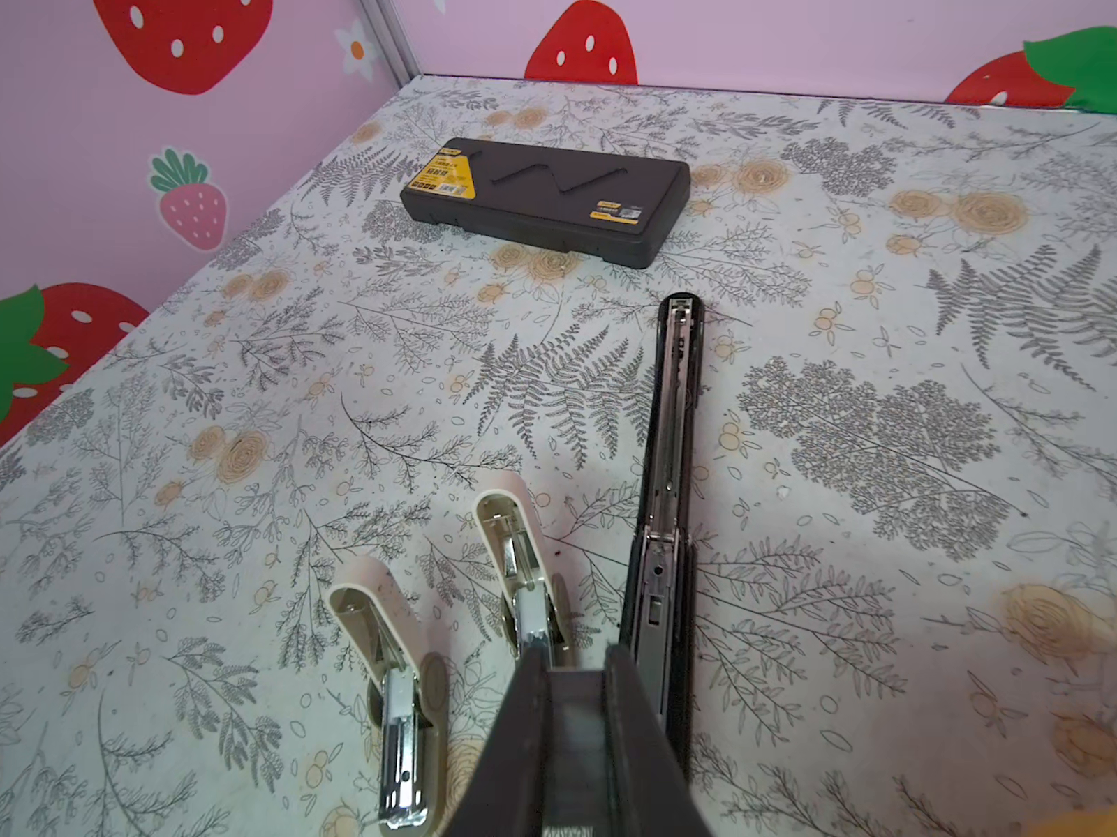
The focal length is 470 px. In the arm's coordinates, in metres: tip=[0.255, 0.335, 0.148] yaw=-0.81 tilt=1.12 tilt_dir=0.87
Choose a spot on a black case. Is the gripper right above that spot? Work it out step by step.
Black case: pixel (558, 199)
Going straight down, the gripper lands at: (571, 674)
Error right in the image ≈ -0.031 m
Error up in the image ≈ 0.327 m
Image right, in the arm's axes = (cos(yaw), sin(yaw)) = (cos(-0.81), sin(-0.81)) = (0.689, -0.724)
Image up, in the arm's axes = (-sin(yaw), cos(yaw)) = (0.724, 0.689)
Move = error right × image right + error up × image up = -0.031 × (0.689, -0.724) + 0.327 × (0.724, 0.689) = (0.215, 0.248) m
New position = tip + move = (0.255, 0.335) + (0.215, 0.248) = (0.470, 0.583) m
Length of the move = √(0.215² + 0.248²) = 0.328 m
Lined up (within 0.02 m)? 0.328 ≥ 0.02, so no
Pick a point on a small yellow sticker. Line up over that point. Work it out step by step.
Small yellow sticker: pixel (447, 178)
Going straight down, the gripper lands at: (571, 674)
Error right in the image ≈ -0.133 m
Error up in the image ≈ 0.389 m
Image right, in the arm's axes = (cos(yaw), sin(yaw)) = (cos(-0.81), sin(-0.81)) = (0.689, -0.724)
Image up, in the arm's axes = (-sin(yaw), cos(yaw)) = (0.724, 0.689)
Move = error right × image right + error up × image up = -0.133 × (0.689, -0.724) + 0.389 × (0.724, 0.689) = (0.190, 0.364) m
New position = tip + move = (0.255, 0.335) + (0.190, 0.364) = (0.445, 0.699) m
Length of the move = √(0.190² + 0.364²) = 0.411 m
Already lined up (within 0.02 m)? 0.411 ≥ 0.02, so no
